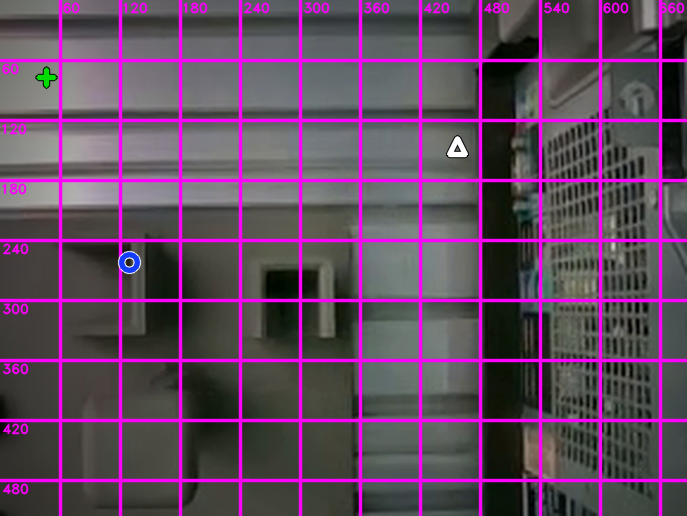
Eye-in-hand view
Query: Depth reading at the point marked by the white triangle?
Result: 40.3 cm
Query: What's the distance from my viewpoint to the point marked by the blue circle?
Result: 38.0 cm
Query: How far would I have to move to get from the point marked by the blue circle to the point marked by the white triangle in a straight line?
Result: 14.5 cm
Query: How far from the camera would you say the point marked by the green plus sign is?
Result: 38.9 cm
